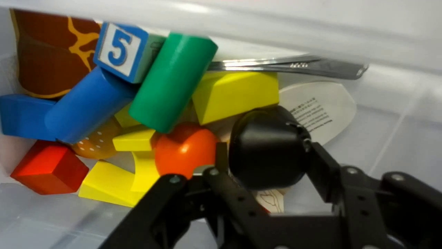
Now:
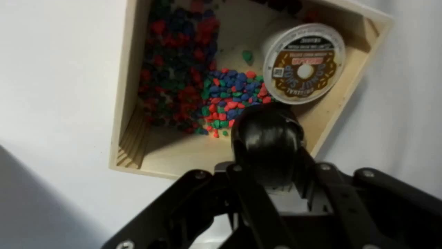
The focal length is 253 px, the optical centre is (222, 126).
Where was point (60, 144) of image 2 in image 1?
out of view
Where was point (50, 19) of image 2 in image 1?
out of view
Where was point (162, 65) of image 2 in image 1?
out of view
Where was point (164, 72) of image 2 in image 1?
out of view
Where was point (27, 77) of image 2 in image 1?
out of view
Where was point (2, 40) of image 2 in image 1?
out of view
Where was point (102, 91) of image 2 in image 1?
out of view
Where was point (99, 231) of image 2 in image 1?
out of view
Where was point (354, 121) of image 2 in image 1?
out of view
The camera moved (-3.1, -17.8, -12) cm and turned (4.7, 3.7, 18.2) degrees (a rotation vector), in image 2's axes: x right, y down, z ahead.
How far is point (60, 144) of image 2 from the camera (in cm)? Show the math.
Match in image 1: out of view, so can't triangulate
Estimated depth ≈ 22.2 cm
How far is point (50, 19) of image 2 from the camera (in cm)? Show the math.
Match in image 1: out of view, so can't triangulate
Estimated depth ≈ 17.2 cm
